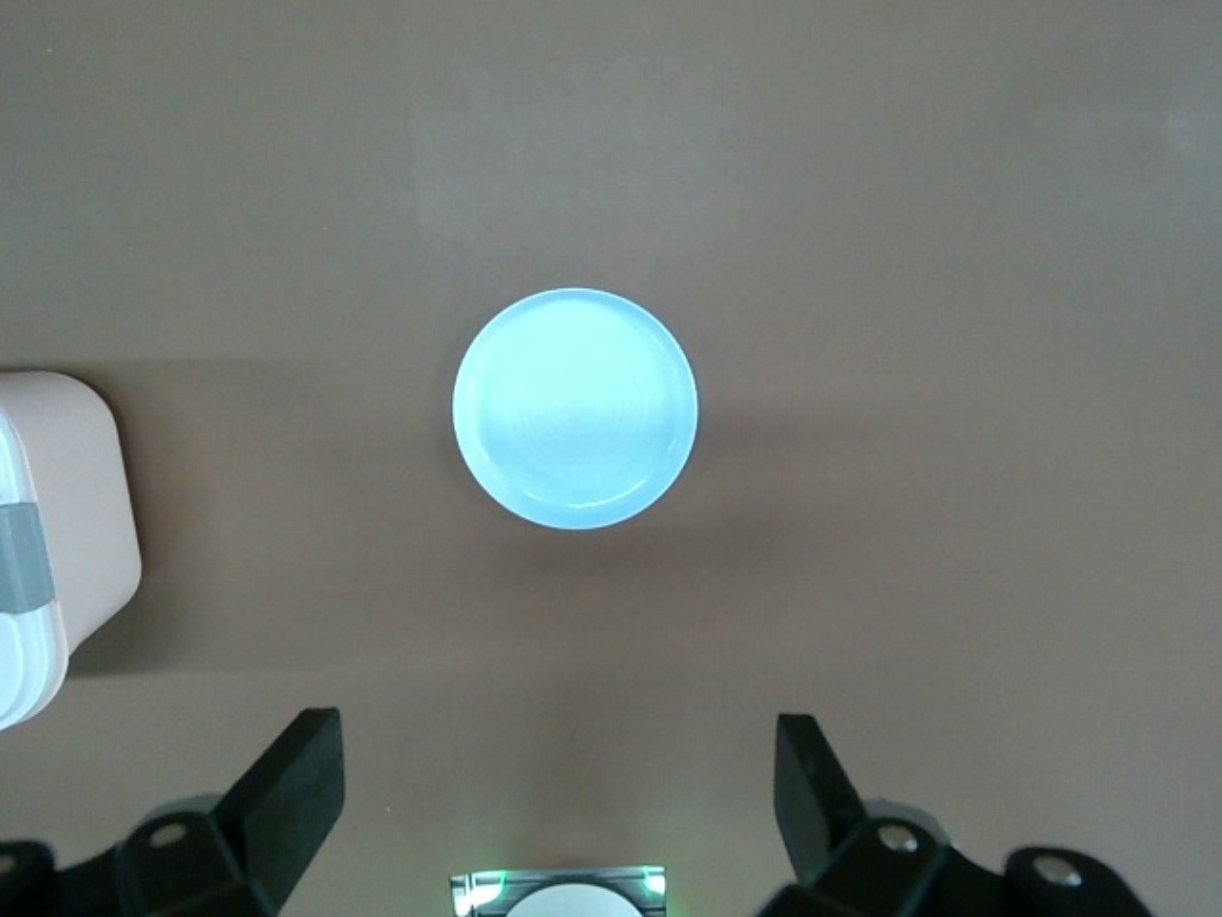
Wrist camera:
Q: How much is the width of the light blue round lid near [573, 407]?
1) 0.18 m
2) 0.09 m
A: 1
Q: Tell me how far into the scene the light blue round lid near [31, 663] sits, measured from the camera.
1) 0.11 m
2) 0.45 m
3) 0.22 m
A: 2
